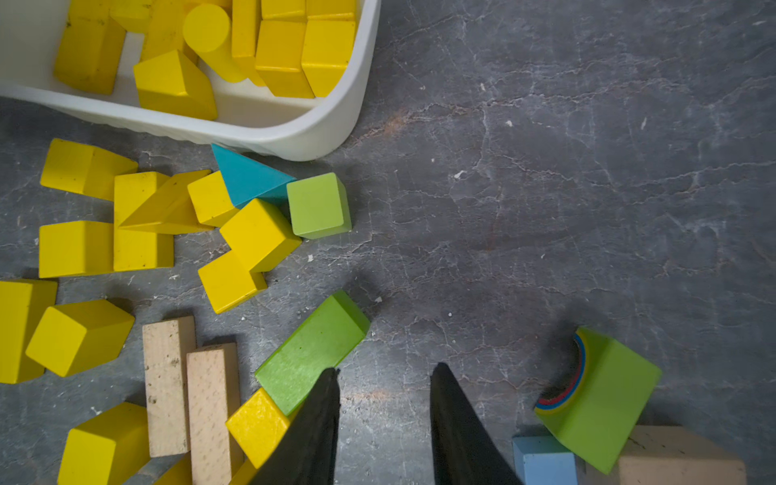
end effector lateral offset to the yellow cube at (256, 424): Left: 6.9 cm.
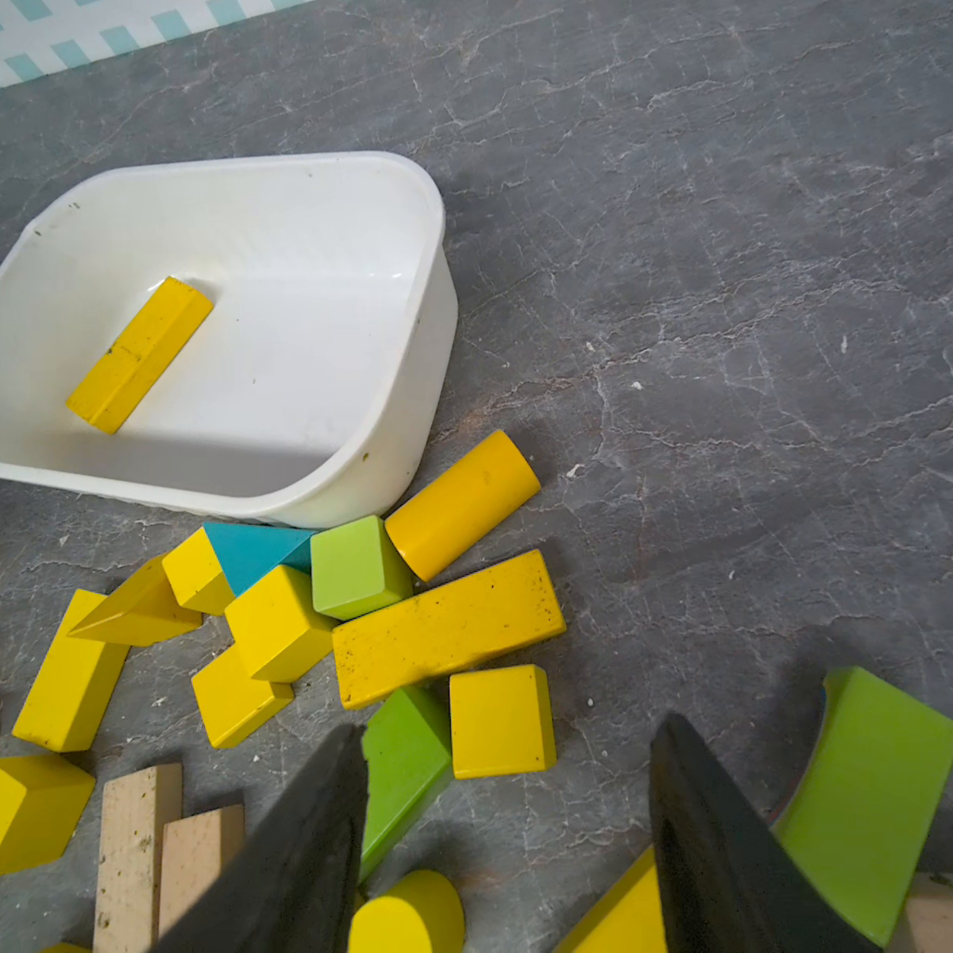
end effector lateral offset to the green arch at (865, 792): Right: 10.0 cm.
